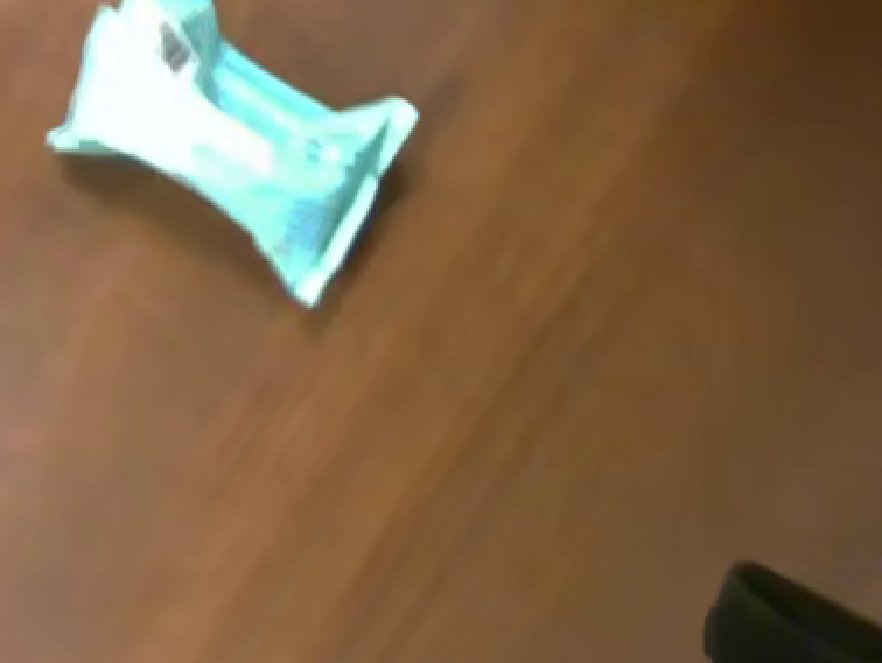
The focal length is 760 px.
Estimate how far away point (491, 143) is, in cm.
32.0
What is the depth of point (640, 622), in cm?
40.7
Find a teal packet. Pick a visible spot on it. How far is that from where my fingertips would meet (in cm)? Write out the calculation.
Where the fingertips would meet: pixel (335, 611), depth ≈ 9.5 cm
Teal packet: pixel (183, 108), depth ≈ 24.9 cm
Ahead = object depth - fingertip depth = 24.9 - 9.5 = 15.4 cm
Right of the fingertips ≈ -5.2 cm
Down from the fingertips ≈ -11.1 cm
Total distance = √(ahead² + right² + down²) = √(15.4² + (-5.2)² + (-11.1)²) = 19.7 cm
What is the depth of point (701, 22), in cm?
32.0
